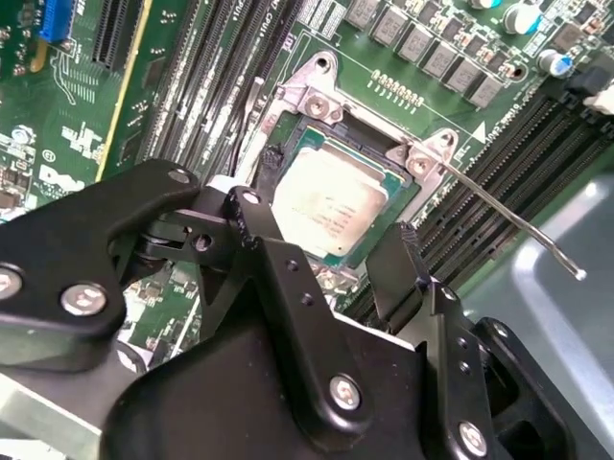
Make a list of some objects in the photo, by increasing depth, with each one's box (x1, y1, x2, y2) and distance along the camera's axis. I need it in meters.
green motherboard: [0, 0, 614, 366]; 0.143 m
silver CPU chip: [272, 144, 389, 258]; 0.157 m

